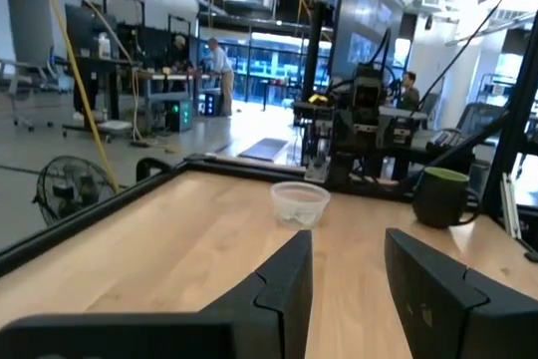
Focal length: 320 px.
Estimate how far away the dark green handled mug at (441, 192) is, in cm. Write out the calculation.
Real span: about 12.0 cm
Opposite edges: (436, 167), (448, 225)
Span in pixels = sqrt((448 - 436)^2 + (225 - 167)^2) = 59 px
Distance from the camera = focal length * real span / span in pixels = 320 * 12.0 / 59 = 65.1 cm
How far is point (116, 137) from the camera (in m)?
4.22
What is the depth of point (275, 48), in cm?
490.0
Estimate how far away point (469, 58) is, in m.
4.67
